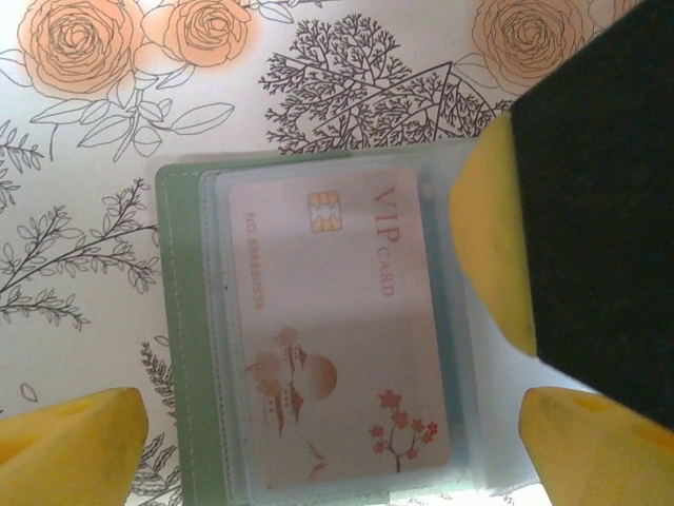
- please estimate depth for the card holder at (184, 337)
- 0.124 m.
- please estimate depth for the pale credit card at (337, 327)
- 0.117 m.
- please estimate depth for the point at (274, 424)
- 0.116 m.
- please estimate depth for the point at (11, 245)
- 0.126 m.
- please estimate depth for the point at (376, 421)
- 0.115 m.
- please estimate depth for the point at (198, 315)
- 0.125 m.
